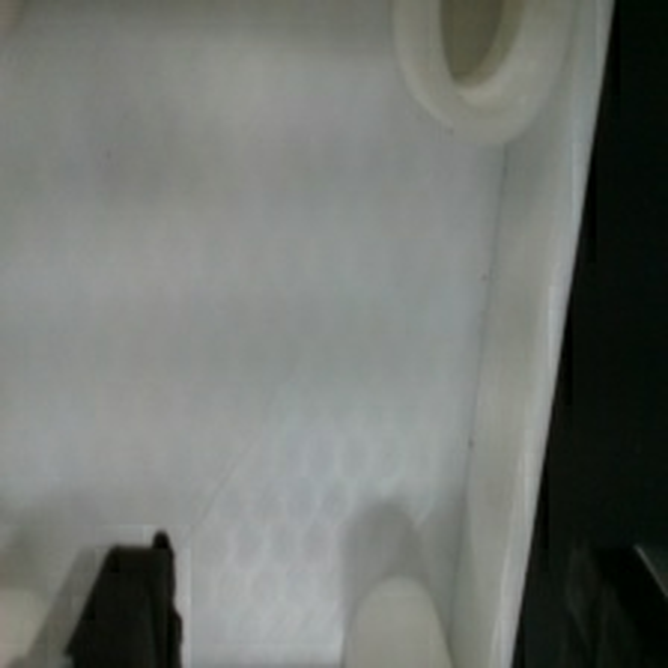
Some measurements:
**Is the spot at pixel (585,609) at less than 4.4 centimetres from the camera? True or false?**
False

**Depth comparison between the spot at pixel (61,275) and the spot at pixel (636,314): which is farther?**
The spot at pixel (636,314)

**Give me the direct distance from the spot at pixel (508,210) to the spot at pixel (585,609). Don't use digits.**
Seven centimetres

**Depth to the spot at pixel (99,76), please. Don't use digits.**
Eleven centimetres

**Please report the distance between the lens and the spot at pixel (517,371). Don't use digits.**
Thirteen centimetres

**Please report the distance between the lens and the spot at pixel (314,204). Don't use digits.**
Thirteen centimetres

